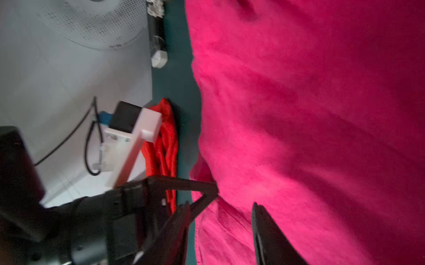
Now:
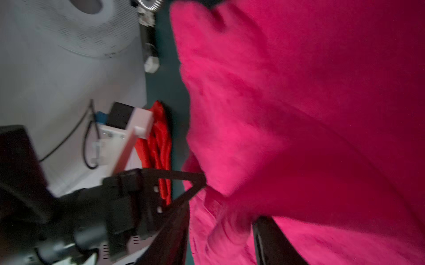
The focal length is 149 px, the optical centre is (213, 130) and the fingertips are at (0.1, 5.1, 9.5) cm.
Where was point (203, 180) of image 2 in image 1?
[215, 190]
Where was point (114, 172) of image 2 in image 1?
[118, 179]
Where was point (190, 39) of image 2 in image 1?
[207, 31]
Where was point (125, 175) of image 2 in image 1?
[130, 189]
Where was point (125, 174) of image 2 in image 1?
[131, 187]
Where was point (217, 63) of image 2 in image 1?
[238, 60]
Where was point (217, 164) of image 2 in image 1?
[232, 174]
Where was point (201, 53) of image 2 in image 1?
[219, 48]
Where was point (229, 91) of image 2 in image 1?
[251, 92]
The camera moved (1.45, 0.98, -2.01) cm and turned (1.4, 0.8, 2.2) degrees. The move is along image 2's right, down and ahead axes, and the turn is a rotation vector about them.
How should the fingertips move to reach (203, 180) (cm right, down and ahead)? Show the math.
In image 1: (215, 190)
Lens distortion: small
Without the rotation = (215, 190) rotated by (-1.4, -0.8, -2.2) degrees = (215, 194)
Parallax in y = 194 − 180 = 14 px
Pixels from centre = 194 − 130 = 64 px
Depth = (focal length × move down − pixels from centre × move ahead) ÷ parallax = (149 × 0.98 − 64 × (-2.01)) ÷ 14 = (146.02 − (-128.64)) ÷ 14 = 274.66 ÷ 14 = 19.6 cm
Right of the camera ≈ -1.4 cm
Down from the camera ≈ 6.1 cm
From the fingertips = (right, down, depth) − fingertips = (-1.4, 6.1, 19.6) − (0.1, 5.1, 9.5) = (-1.5, 1.0, 10.1) cm
Between the fingers? no
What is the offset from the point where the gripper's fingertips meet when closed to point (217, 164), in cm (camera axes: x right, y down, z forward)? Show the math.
In image 1: (232, 174)
Lens distortion: small
Without the rotation = (232, 174) rotated by (-1.4, -0.8, -2.2) degrees = (232, 177)
Parallax in x = 232 − 217 = 15 px
Pixels from centre = 232 − 213 = 19 px
Depth = (focal length × move right − pixels from centre × move ahead) ÷ parallax = (149 × 1.45 − 19 × (-2.01)) ÷ 15 = (216.05 − (-38.19)) ÷ 15 = 254.24 ÷ 15 = 16.9 cm
Right of the camera ≈ 0.5 cm
Down from the camera ≈ 3.6 cm
From the fingertips = (right, down, depth) − fingertips = (0.5, 3.6, 16.9) − (0.1, 5.1, 9.5) = (0.4, -1.5, 7.4) cm
Between the fingers? no
